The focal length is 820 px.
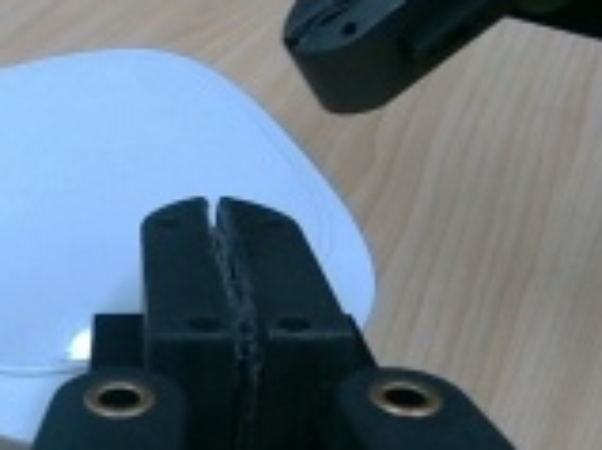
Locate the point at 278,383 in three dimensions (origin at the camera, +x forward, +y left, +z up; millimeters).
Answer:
(84, 3, -16)

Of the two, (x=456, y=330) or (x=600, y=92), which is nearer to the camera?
(x=456, y=330)

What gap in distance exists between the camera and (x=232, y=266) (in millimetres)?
104

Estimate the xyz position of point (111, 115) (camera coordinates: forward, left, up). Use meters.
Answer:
(0.155, 0.036, 0.021)

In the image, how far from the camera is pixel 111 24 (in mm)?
399

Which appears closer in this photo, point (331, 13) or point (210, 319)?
point (210, 319)

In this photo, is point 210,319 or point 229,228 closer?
point 210,319

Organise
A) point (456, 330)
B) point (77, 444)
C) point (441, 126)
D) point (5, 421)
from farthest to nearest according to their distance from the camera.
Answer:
point (441, 126), point (456, 330), point (5, 421), point (77, 444)

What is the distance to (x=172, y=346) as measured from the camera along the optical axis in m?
0.08

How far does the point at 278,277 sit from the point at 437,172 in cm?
25.0

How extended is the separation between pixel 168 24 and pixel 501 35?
6.34 inches

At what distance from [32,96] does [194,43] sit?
24.4 cm

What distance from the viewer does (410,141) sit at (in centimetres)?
35.2

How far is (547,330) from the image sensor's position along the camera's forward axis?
280mm

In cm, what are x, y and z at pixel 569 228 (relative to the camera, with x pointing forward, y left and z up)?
(32.2, -9.6, -0.2)

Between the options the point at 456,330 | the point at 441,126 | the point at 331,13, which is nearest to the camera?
the point at 331,13

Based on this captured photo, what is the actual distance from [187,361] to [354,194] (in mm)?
243

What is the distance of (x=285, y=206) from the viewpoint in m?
0.14

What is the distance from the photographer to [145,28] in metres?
0.40

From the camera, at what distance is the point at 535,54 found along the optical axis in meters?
0.42

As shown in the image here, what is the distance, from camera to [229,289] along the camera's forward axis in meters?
0.10

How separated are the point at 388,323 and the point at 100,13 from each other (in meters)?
0.23
